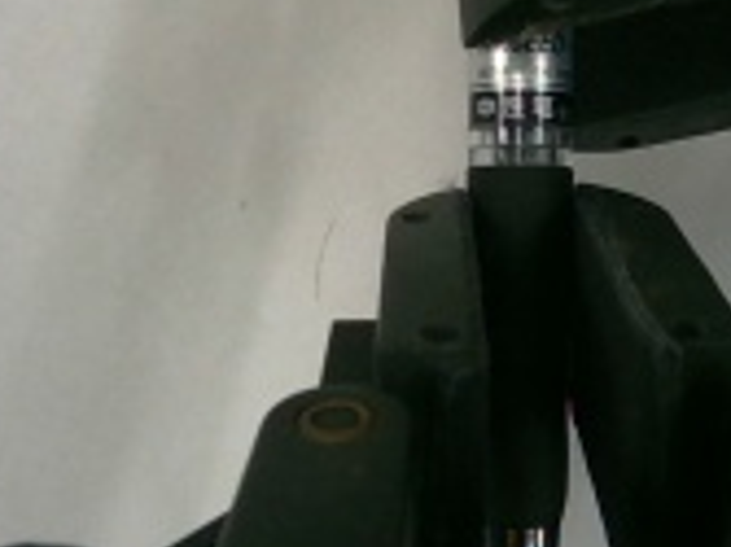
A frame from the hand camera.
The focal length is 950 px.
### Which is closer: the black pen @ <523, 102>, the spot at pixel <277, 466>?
the spot at pixel <277, 466>

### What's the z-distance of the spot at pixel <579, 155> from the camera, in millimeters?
approximately 178 mm

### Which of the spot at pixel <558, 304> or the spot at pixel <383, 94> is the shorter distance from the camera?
the spot at pixel <558, 304>

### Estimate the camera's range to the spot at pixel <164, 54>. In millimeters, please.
approximately 173 mm

